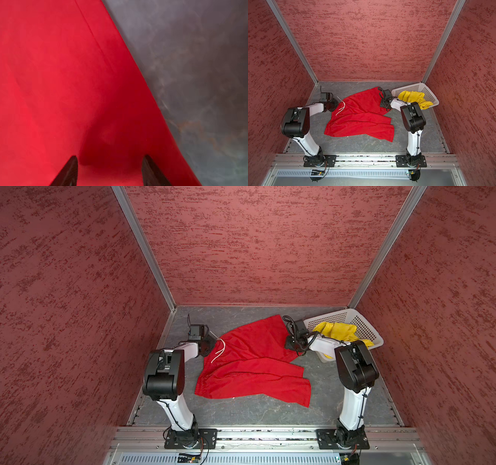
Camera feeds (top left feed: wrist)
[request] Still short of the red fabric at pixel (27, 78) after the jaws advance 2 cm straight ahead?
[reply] Yes
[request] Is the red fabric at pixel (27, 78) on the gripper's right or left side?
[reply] Left
